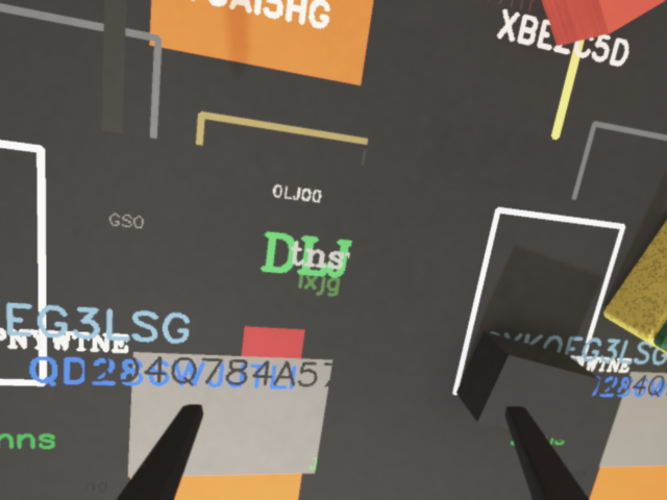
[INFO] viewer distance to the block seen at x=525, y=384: 19.1 cm
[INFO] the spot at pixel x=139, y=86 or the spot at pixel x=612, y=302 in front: the spot at pixel x=139, y=86
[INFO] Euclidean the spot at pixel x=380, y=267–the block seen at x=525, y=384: 8.0 cm
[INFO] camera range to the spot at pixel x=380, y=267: 19.1 cm
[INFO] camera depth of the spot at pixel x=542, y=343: 21.5 cm
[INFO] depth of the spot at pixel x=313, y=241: 18.3 cm
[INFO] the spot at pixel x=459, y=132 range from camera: 18.1 cm
